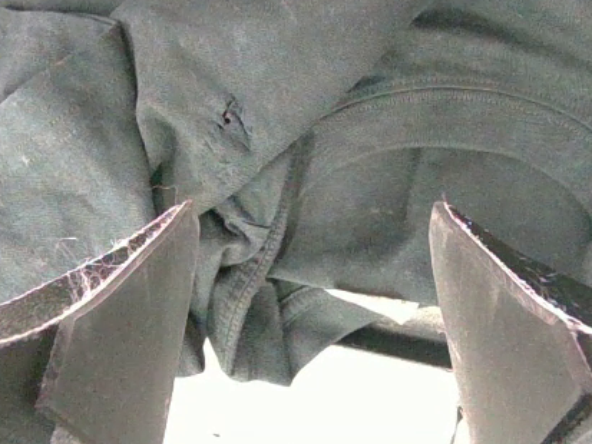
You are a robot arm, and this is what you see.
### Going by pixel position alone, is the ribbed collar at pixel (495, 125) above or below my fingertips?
above

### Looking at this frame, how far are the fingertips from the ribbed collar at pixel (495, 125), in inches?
3.6

